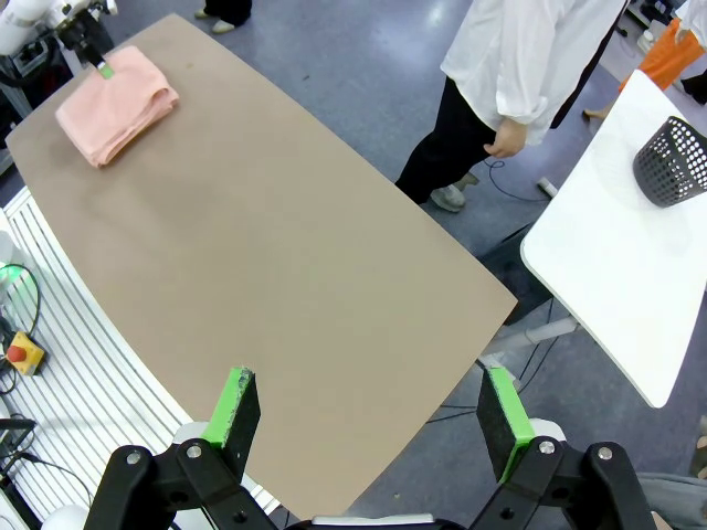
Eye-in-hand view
the towel at 116,102 distance from lens: 72 cm.
point 264,27 vs point 421,354 farther: Point 264,27.
point 387,122 distance to camera: 193 cm.
farther of point 130,277 and point 284,166: Point 284,166.
point 154,330 depth (from camera): 66 cm.
point 97,347 camera distance: 75 cm.
Euclidean point 284,166–the towel at 116,102: 42 cm.
direct distance point 97,347–point 154,330: 24 cm.
